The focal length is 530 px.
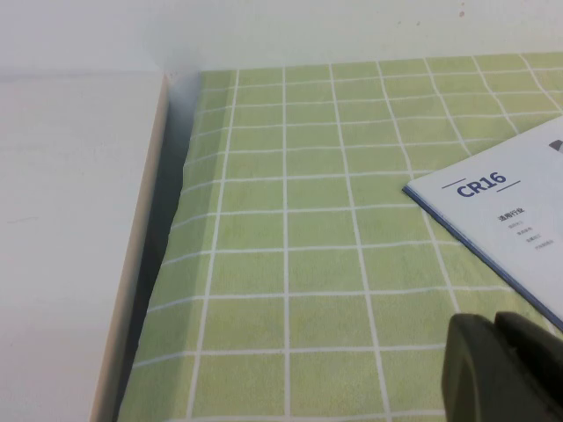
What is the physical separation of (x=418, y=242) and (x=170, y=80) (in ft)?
1.15

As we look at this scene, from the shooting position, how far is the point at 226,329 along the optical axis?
30.2 cm

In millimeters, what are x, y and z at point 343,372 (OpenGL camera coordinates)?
(34, -81, -279)

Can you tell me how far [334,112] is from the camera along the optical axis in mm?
487

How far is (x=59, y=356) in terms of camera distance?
0.30m

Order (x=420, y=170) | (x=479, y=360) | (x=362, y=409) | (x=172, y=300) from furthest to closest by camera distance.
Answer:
(x=420, y=170) > (x=172, y=300) > (x=362, y=409) > (x=479, y=360)

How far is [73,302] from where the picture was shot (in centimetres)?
32.6

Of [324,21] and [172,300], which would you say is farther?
[324,21]

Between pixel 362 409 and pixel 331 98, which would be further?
pixel 331 98

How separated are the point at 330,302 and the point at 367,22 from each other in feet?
1.11

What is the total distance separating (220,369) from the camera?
0.28m

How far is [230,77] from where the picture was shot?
55.3cm

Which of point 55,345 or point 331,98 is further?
point 331,98

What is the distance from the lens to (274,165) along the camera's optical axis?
42.4cm

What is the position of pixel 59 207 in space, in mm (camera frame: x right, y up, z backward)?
(-164, 8, -400)

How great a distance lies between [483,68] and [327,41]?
0.521ft

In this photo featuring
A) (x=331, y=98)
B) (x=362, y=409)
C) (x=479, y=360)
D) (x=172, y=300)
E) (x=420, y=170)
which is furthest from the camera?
(x=331, y=98)

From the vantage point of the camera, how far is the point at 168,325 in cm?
30.6

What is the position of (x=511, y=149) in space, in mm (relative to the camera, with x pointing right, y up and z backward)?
(183, 55, -422)

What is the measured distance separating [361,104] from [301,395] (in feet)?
1.00

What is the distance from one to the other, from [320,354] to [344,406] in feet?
0.10

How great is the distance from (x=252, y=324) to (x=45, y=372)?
0.375 ft

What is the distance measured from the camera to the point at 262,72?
1.828ft
